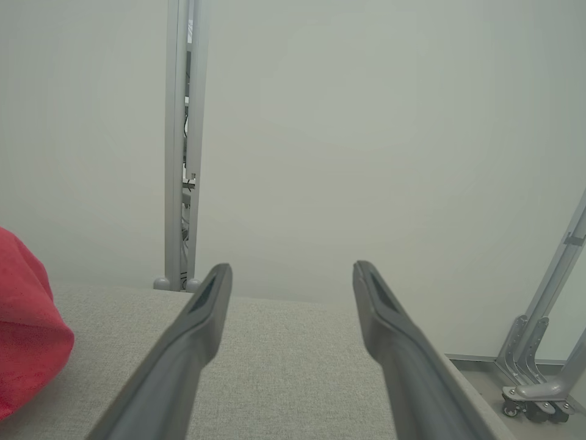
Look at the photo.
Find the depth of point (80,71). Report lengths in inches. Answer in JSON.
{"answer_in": 22.5}

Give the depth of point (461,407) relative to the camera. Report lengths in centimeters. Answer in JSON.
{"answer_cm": 5.7}

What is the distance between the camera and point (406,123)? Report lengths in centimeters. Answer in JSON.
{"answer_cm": 66.2}

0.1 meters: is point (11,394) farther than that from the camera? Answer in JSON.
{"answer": true}

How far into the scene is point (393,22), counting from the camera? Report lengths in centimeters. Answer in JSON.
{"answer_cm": 60.0}

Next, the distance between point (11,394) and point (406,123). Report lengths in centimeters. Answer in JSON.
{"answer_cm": 72.0}

